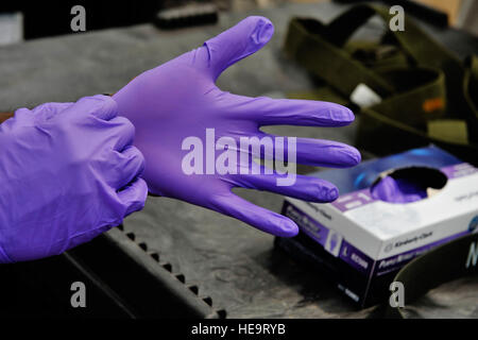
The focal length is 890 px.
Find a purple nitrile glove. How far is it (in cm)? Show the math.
Pixel: (228, 121)
Endpoints: (129, 83), (337, 191)
Size in pixels = √((337 − 129)² + (191 − 83)²) = 234 px
True size ≈ 18.5 cm
Depth = focal length × true size / size in pixels = 890 × 18.5 / 234 = 70.4 cm
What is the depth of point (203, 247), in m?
0.772
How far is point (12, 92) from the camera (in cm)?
94.8
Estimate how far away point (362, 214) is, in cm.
70.9
